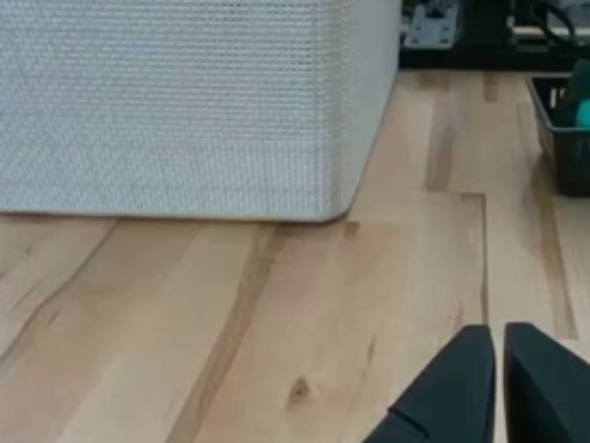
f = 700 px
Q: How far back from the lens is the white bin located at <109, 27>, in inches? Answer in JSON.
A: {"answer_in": 15.5}
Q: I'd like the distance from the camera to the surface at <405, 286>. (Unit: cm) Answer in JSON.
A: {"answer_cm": 39.1}
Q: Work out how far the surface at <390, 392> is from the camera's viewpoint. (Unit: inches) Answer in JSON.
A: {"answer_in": 12.6}
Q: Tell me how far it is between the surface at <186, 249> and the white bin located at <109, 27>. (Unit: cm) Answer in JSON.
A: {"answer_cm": 13.5}
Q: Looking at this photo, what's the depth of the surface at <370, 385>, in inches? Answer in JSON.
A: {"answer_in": 12.8}
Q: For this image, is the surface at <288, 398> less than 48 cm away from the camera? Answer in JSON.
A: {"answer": true}
